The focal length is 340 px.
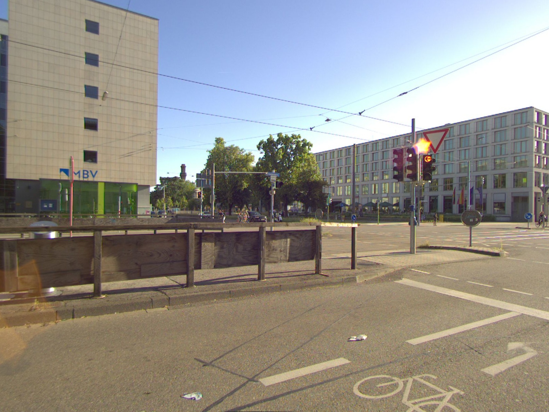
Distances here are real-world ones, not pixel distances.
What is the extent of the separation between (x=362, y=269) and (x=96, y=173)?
3488 centimetres

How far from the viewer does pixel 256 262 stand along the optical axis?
646cm

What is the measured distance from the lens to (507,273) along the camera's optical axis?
8381 mm

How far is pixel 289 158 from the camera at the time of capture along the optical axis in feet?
223

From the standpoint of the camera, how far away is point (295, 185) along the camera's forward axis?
62309 millimetres

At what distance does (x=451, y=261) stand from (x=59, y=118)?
37.1 m

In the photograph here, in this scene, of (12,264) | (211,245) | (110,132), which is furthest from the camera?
(110,132)

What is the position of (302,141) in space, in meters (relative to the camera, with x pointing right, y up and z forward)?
(5.62, 12.62, 68.95)

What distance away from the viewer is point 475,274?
808cm

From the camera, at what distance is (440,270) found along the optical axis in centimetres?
843

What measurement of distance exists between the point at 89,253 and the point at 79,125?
3538 centimetres

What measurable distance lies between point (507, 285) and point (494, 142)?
85.0m

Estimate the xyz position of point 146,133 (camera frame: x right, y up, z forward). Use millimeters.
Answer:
(-14689, 7972, 38042)

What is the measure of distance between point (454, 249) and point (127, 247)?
36.1 ft

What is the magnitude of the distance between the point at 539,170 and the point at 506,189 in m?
7.40

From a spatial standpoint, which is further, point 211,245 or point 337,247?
point 337,247

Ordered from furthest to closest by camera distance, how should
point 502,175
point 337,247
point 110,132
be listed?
1. point 502,175
2. point 110,132
3. point 337,247

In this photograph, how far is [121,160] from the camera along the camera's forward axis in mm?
36624

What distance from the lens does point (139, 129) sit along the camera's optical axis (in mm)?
37604

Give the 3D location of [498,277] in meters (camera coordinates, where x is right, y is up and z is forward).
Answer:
(5.03, -1.54, 7.82)

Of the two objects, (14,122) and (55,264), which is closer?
(55,264)

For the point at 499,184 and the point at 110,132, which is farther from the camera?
the point at 499,184

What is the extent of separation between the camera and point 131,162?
122 ft
